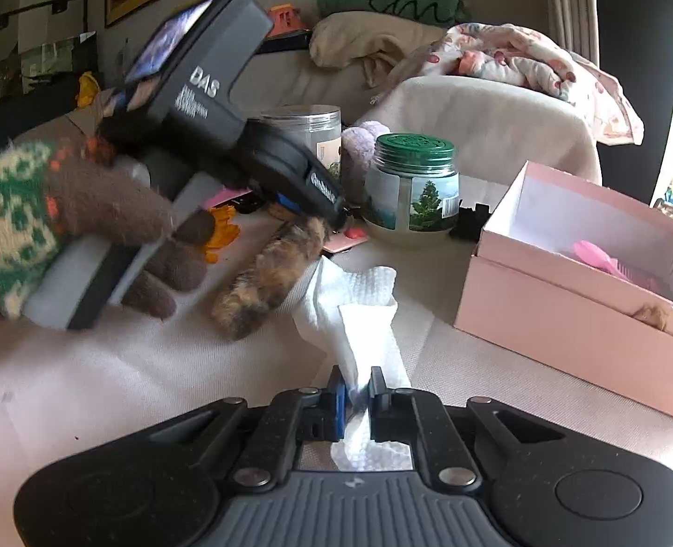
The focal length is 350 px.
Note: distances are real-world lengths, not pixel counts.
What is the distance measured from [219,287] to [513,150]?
0.366 meters

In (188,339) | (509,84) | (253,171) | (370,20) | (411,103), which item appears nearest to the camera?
(253,171)

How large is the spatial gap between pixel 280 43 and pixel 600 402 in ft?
4.360

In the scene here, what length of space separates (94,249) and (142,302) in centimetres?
5.0

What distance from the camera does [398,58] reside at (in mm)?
862

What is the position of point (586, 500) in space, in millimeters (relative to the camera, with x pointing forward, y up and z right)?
(39, -39, 43)

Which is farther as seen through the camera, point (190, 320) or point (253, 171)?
point (190, 320)

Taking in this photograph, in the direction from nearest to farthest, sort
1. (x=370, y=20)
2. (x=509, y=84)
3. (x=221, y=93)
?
(x=221, y=93) → (x=509, y=84) → (x=370, y=20)

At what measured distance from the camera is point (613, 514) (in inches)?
1.30

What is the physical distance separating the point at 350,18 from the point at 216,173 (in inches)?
40.70

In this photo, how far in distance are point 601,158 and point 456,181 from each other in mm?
793

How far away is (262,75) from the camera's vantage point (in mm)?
1135

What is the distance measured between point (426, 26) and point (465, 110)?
69.0 cm

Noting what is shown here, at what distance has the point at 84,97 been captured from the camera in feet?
5.336

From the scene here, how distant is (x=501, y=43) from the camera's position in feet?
1.583

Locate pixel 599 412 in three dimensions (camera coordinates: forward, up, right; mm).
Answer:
(142, -76, 146)

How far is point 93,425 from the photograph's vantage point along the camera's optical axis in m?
0.144

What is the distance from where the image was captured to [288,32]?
1.020m

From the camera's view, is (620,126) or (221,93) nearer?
(221,93)

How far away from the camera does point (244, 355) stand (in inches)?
7.53

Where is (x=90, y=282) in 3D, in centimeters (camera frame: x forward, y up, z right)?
(13.3, -0.3, -11.5)

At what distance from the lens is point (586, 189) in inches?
10.57

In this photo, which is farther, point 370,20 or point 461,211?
point 370,20
